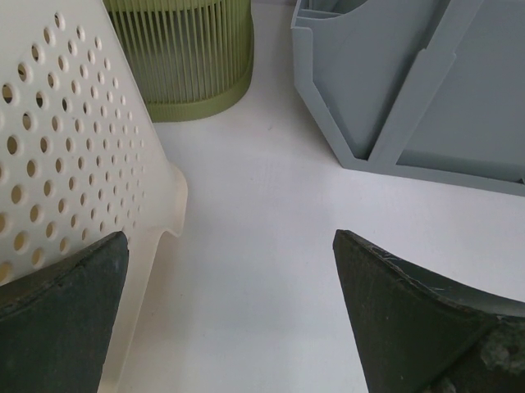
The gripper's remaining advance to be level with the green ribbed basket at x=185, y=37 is 194 mm.
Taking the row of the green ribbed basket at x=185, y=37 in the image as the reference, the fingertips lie below it.
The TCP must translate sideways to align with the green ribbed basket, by 37 mm to the left.
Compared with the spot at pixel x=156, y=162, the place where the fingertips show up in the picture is lower.
